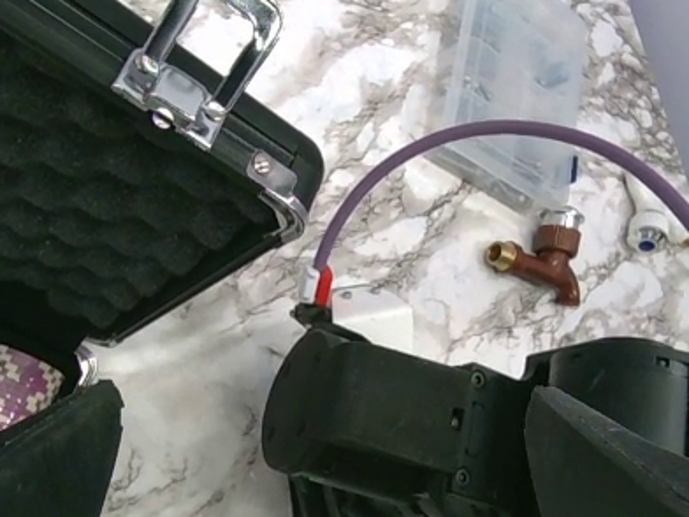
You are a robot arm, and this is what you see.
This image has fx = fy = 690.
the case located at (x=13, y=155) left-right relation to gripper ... Left
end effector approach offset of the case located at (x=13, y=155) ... 0.110 m
